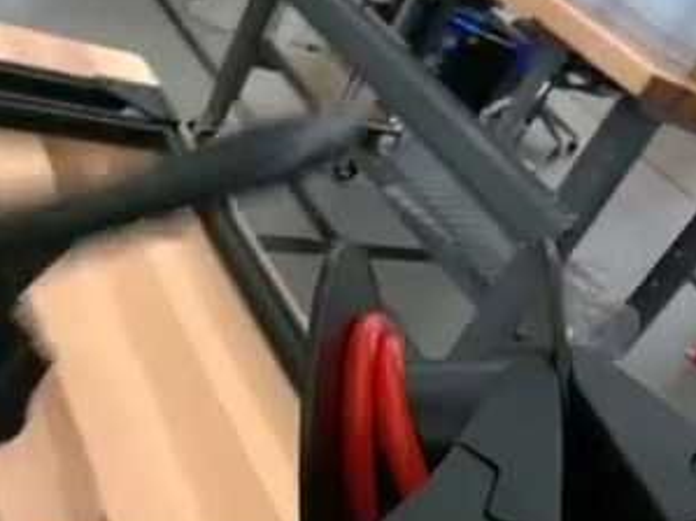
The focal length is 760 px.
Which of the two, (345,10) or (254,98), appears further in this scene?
(254,98)

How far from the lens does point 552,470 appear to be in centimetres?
6.6

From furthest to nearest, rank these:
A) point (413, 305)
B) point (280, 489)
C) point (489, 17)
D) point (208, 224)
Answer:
point (489, 17)
point (413, 305)
point (208, 224)
point (280, 489)

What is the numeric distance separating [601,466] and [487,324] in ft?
4.433

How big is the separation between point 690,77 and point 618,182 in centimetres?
21.9

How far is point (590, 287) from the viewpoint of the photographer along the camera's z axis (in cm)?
166.3

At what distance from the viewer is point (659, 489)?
0.061m

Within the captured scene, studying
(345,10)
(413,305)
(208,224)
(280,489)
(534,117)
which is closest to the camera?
(280,489)

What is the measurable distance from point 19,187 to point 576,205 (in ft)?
3.018

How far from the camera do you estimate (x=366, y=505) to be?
0.368 ft

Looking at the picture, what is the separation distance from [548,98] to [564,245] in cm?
277.3

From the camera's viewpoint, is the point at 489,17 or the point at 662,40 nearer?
the point at 662,40

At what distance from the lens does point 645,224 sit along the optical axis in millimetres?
3762

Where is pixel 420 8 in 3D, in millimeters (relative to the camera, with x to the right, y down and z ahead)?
(200, -681, 2011)

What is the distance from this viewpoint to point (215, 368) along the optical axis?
1.655 ft

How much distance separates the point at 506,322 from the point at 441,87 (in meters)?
0.519

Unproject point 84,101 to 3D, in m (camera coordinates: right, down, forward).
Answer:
(-0.219, -0.137, 0.686)

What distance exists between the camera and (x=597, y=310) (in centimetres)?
160.2

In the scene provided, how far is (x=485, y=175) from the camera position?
1397mm

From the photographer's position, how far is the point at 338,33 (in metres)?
1.793

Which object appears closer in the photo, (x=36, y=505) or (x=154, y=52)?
(x=36, y=505)

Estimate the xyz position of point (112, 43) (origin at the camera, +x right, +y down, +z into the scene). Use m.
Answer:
(-0.788, -0.751, 2.741)

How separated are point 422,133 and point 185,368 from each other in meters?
1.132
